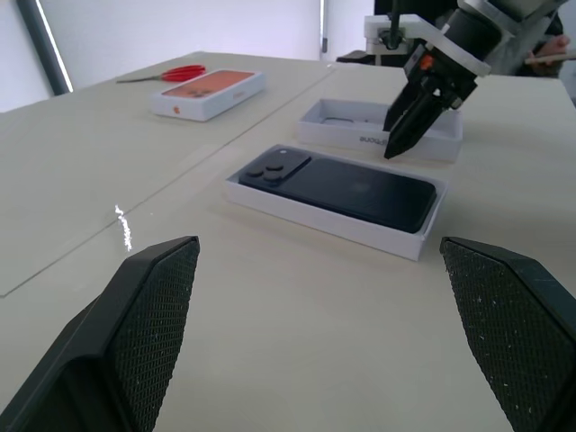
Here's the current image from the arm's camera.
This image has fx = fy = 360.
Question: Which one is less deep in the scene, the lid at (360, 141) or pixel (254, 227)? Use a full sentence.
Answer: Looking at the lid at (360, 141) and pixel (254, 227), what sits nearer the lens is pixel (254, 227).

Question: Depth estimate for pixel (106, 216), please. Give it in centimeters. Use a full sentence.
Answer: The distance from the camera to pixel (106, 216) is 31 centimeters.

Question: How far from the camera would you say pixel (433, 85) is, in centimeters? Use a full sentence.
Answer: The estimated depth of pixel (433, 85) from the camera is 30 centimeters.

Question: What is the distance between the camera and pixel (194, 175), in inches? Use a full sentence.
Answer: The z-distance from the camera to pixel (194, 175) is 14 inches.

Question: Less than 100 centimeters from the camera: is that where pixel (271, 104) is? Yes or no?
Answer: Yes.

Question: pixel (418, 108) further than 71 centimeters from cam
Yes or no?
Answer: No.

